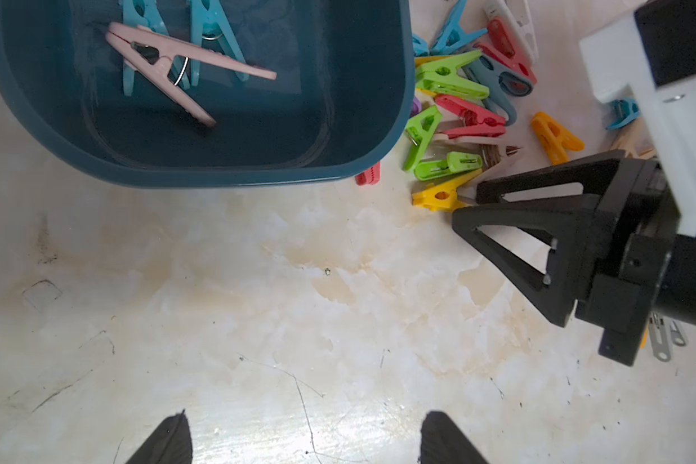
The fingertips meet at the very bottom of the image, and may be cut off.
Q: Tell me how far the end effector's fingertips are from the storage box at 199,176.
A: Roughly 8.7 centimeters.
